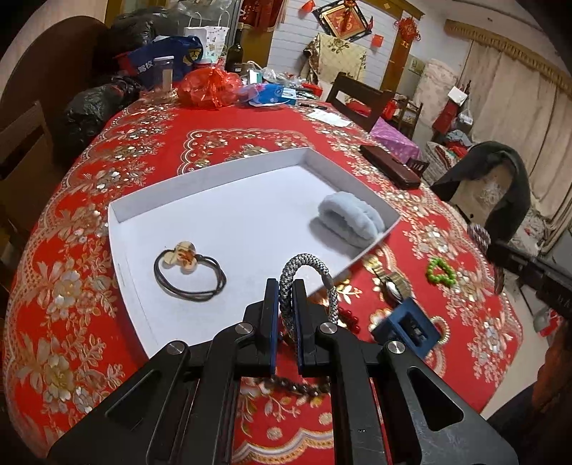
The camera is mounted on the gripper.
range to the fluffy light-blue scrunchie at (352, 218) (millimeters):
252
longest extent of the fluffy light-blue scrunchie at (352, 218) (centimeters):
7.9
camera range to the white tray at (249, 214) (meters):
0.278
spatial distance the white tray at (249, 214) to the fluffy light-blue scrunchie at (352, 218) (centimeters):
12.8
